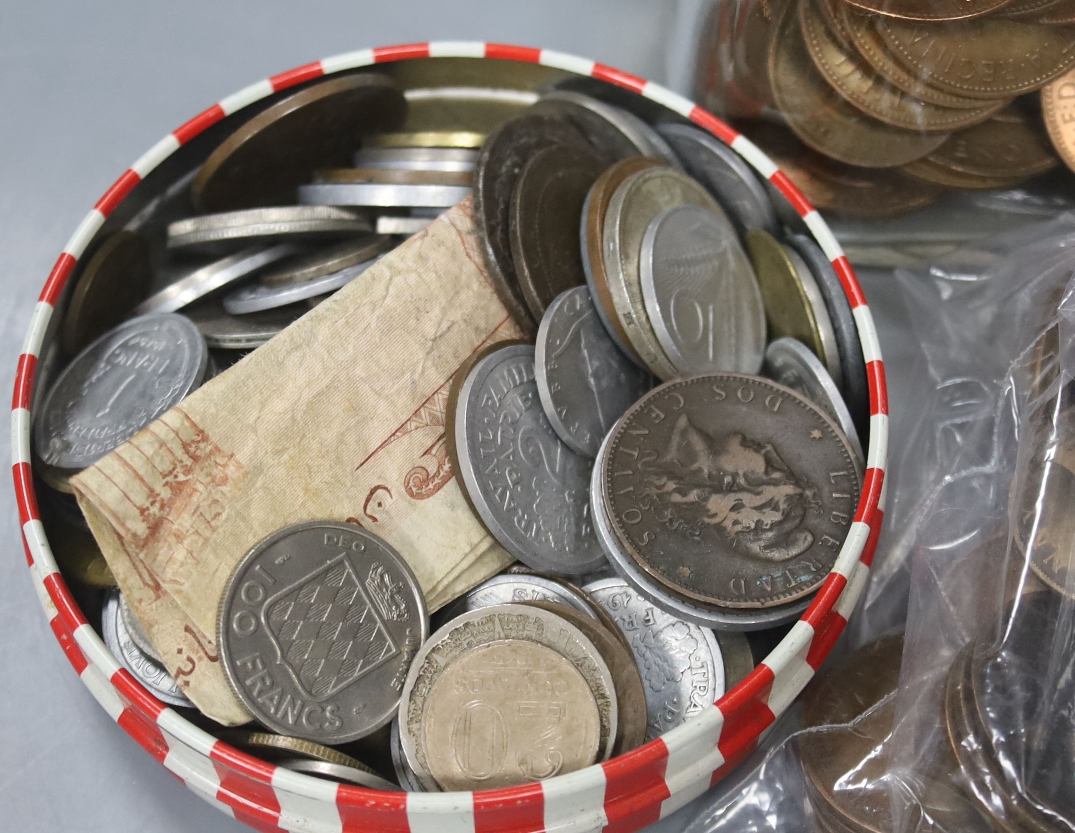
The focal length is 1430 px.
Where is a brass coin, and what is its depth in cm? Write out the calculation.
Position in the image: (296, 142)
Edge pixels: (195, 200), (395, 86)
Size in the image = √((395 - 195)² + (200 - 86)²) = 230 px
Physical size ≈ 2.9 cm
Distance from the camera = focal length × physical size / size in the image = 1430 × 2.9 / 230 = 18.0 cm
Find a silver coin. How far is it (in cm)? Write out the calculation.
Position in the image: (524, 467)
Edge pixels: (480, 361), (564, 574)
Size in the image = √((564 - 480)² + (574 - 361)²) = 229 px
Physical size ≈ 2.6 cm
Distance from the camera = focal length × physical size / size in the image = 1430 × 2.6 / 229 = 16.2 cm
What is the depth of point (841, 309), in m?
0.17
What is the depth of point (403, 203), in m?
0.17
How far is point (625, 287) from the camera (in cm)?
16.9
